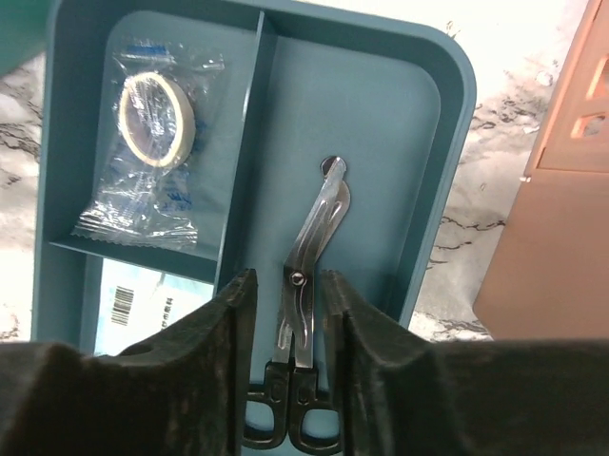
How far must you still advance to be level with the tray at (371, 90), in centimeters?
6.0 cm.
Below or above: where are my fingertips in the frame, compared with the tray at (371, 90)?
Below.
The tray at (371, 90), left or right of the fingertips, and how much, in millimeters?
Right: 34 mm.
